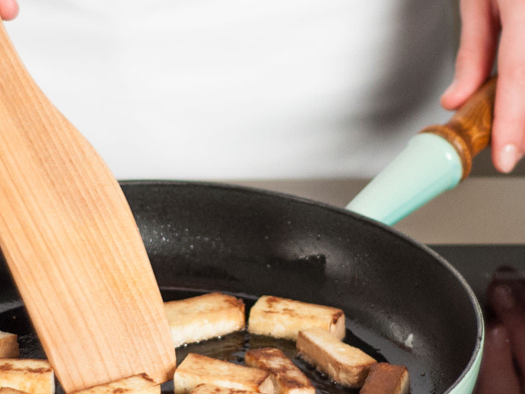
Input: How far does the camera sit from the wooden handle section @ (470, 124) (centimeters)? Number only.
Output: 70.7
